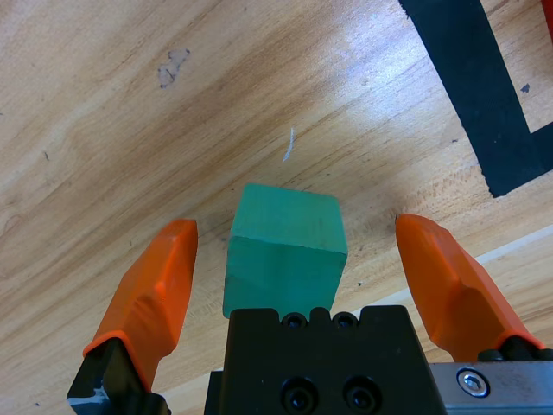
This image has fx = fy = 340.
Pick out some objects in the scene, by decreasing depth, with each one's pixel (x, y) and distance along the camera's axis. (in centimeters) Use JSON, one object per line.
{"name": "black tape", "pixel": [457, 35], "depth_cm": 11.4}
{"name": "green block", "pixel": [288, 251], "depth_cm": 11.4}
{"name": "red object", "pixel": [460, 308], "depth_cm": 9.6}
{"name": "red object", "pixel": [147, 310], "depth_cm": 9.4}

